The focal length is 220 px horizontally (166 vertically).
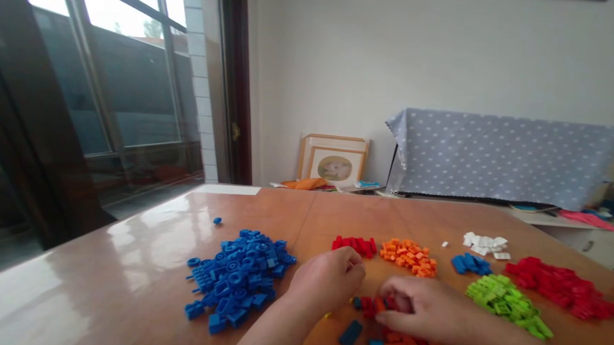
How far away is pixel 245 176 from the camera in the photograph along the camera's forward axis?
5.469ft

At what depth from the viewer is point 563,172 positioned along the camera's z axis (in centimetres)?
126.6

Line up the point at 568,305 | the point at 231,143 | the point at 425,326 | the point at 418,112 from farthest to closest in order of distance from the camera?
1. the point at 231,143
2. the point at 418,112
3. the point at 568,305
4. the point at 425,326

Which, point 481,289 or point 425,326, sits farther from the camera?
point 481,289

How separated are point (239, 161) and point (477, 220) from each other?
140.2 cm

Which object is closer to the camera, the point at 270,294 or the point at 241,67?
the point at 270,294

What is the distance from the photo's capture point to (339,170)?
5.371 feet

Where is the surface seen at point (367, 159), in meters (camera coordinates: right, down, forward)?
(0.449, -0.123, 1.611)

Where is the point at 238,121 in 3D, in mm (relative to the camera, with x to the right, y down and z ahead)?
(-386, -392, 1411)

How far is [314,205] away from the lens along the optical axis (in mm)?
759

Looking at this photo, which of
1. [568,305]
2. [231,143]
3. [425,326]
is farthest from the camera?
[231,143]

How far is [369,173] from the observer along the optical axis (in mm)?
1585

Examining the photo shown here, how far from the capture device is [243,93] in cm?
137.3

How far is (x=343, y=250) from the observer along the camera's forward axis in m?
0.31

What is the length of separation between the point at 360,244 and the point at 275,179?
144.1 cm

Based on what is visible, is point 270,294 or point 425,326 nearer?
point 425,326

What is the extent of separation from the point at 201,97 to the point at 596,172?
258.6cm

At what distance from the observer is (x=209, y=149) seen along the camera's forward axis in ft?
5.28

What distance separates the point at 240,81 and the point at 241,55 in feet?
0.56

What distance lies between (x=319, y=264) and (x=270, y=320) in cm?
9.4

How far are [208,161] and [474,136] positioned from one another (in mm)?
1751

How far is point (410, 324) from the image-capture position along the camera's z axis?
0.23 meters

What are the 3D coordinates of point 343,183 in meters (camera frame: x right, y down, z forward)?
(0.270, 0.110, 1.604)
